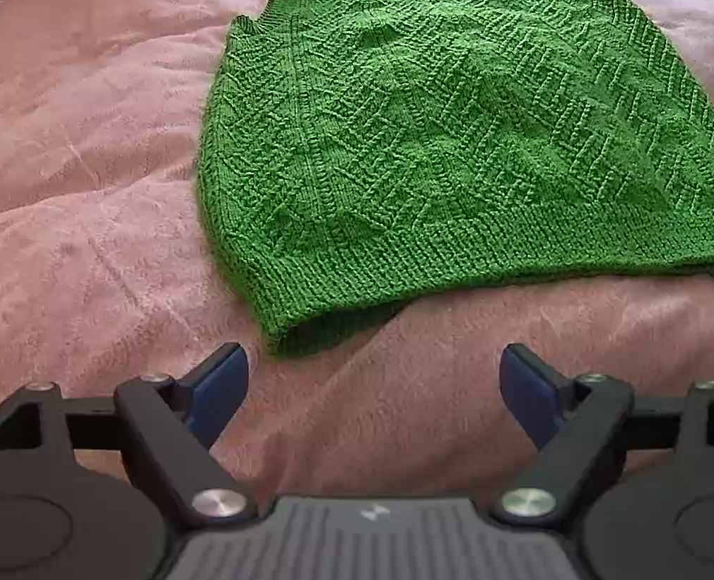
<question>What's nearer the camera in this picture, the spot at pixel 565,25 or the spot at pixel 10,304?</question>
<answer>the spot at pixel 10,304</answer>
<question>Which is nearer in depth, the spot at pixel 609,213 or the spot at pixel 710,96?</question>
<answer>the spot at pixel 609,213</answer>
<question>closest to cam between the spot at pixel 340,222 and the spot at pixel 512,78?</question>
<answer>the spot at pixel 340,222</answer>
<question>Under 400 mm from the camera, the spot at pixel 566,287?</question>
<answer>yes</answer>
